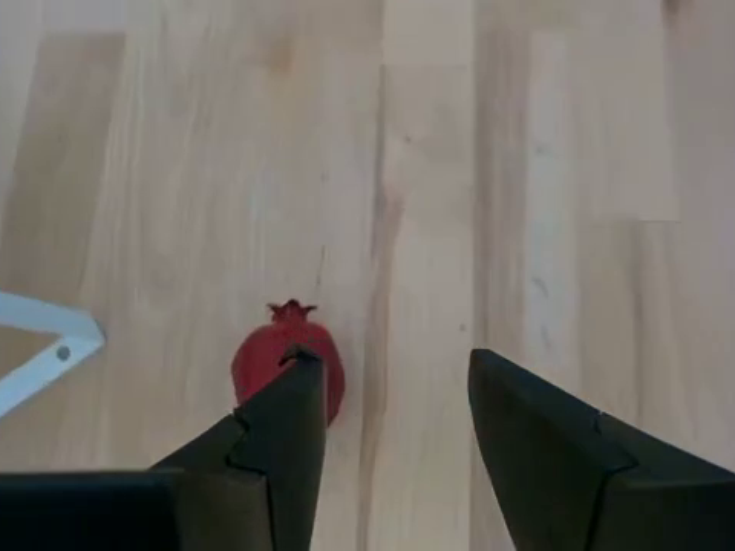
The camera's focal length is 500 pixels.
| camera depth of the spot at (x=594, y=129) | 24.2 centimetres. |
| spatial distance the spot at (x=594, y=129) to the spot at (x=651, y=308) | 8.9 centimetres. |
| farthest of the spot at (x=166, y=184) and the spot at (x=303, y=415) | The spot at (x=166, y=184). |
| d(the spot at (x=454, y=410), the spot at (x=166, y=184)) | 17.5 centimetres. |
